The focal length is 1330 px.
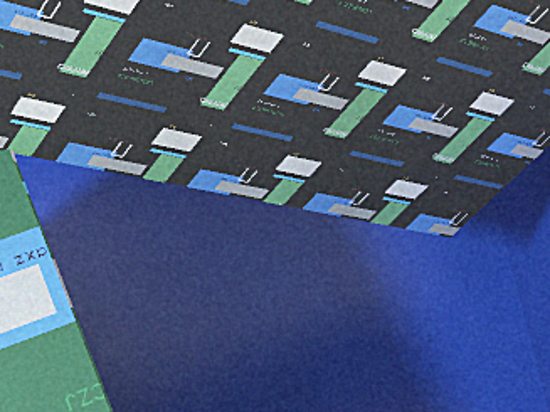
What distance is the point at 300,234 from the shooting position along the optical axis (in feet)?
2.154

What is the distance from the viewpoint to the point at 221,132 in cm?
44.8

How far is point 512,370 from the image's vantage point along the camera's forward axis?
2.051 feet

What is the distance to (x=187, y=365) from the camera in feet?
2.048

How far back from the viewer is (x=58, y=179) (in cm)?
66.9

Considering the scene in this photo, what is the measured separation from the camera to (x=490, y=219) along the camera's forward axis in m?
0.662

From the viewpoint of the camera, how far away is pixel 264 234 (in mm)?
656

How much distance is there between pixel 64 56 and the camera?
400mm

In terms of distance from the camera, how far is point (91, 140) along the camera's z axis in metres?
0.435
